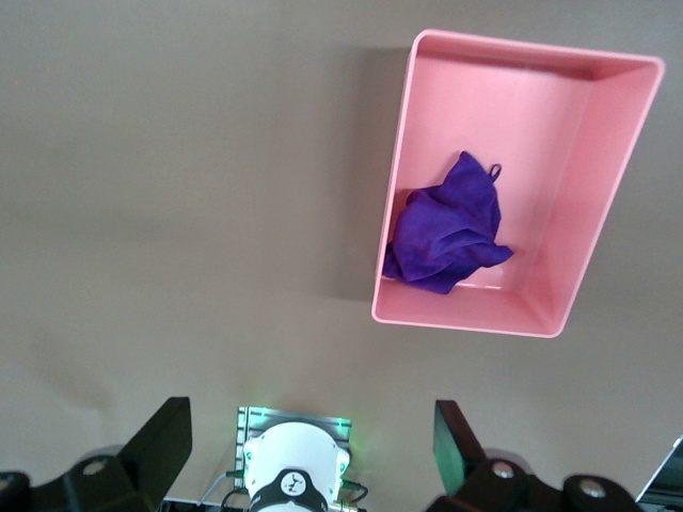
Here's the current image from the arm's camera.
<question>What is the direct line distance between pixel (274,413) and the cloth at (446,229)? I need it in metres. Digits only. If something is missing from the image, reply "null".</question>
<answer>0.440</answer>
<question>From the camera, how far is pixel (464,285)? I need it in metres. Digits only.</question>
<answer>0.603</answer>
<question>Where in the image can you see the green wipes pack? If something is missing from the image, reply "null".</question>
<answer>null</answer>
